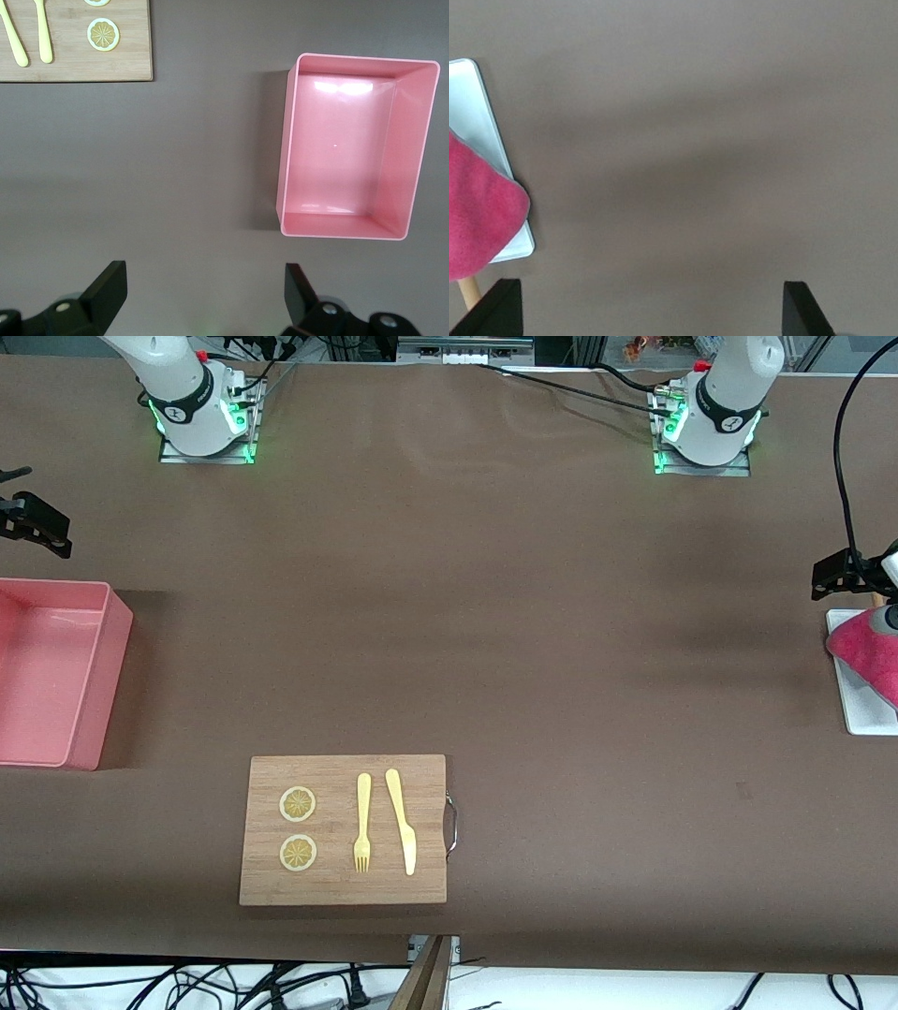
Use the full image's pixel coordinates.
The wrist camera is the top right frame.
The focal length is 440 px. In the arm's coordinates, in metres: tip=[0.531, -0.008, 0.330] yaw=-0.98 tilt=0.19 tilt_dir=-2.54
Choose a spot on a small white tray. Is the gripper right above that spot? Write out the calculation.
Small white tray: at (457, 100)
Where the gripper would land: (672, 96)
Gap right in the picture: about -0.234 m
Gap up in the picture: about 0.001 m
Picture right, in the arm's axes = (cos(yaw), sin(yaw)) = (cos(-0.98), sin(-0.98)) = (0.557, -0.830)
Picture up, in the arm's axes = (-sin(yaw), cos(yaw)) = (0.830, 0.557)
Move = gap right * picture right + gap up * picture up = -0.234 * (0.557, -0.830) + 0.001 * (0.830, 0.557) = (-0.130, 0.195) m
Goal = tip + move = (0.531, -0.008) + (-0.130, 0.195) = (0.401, 0.187) m
Length of the move = sqrt((-0.130)^2 + 0.195^2) = 0.234 m
Lined up (within 0.02 m)? 0.234 >= 0.02, so no
